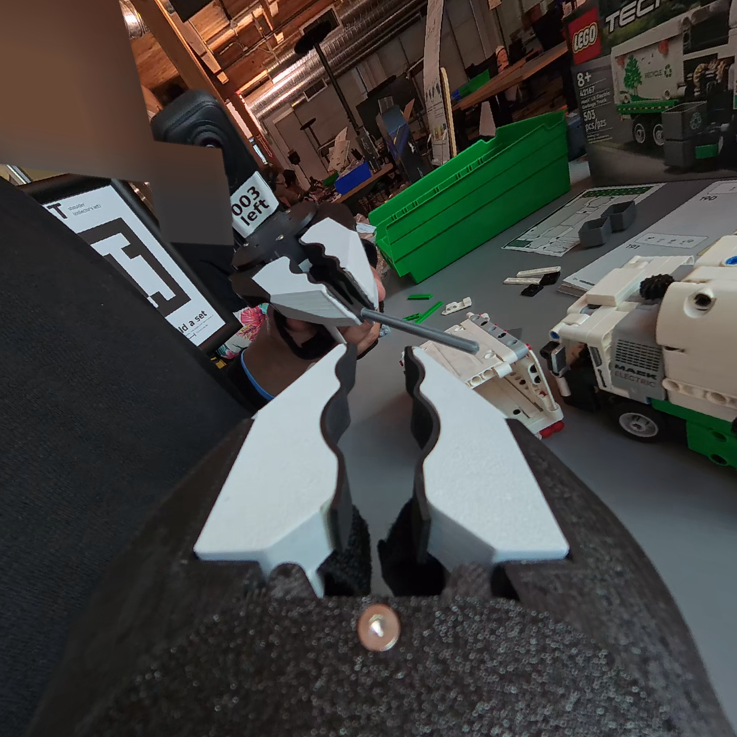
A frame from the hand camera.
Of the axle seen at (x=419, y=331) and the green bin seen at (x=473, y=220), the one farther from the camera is the green bin.
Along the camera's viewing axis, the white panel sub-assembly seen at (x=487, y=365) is 21 centimeters out.
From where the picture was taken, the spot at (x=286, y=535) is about 6 centimeters away.
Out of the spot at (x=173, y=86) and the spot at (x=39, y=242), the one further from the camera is the spot at (x=173, y=86).
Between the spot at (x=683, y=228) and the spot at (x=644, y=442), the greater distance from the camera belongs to the spot at (x=683, y=228).
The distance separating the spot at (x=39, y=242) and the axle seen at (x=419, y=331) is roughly 28 centimeters.
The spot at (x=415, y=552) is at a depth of 21 centimeters.
